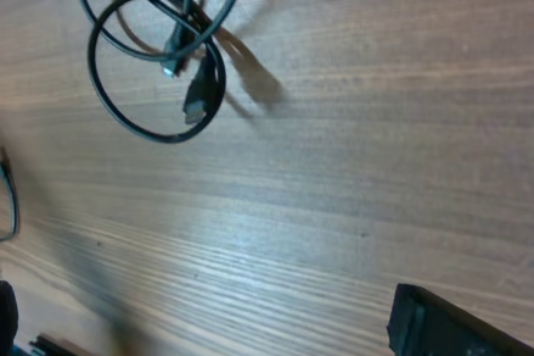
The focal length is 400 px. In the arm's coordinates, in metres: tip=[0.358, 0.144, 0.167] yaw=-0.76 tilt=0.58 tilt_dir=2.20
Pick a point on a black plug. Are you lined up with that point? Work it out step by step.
Black plug: pixel (204, 85)
Spot straight below the gripper: (372, 137)
Error right in the image ~ -0.102 m
Error up in the image ~ 0.026 m
Image right, in the arm's axes = (cos(yaw), sin(yaw)) = (cos(-0.76), sin(-0.76)) = (0.725, -0.689)
Image up, in the arm's axes = (-sin(yaw), cos(yaw)) = (0.689, 0.725)
Move = error right * image right + error up * image up = -0.102 * (0.725, -0.689) + 0.026 * (0.689, 0.725) = (-0.056, 0.089) m
Goal = tip + move = (0.358, 0.144) + (-0.056, 0.089) = (0.302, 0.233) m
Length of the move = sqrt((-0.056)**2 + 0.089**2) = 0.105 m
Lined up (within 0.02 m)? 0.105 >= 0.02, so no
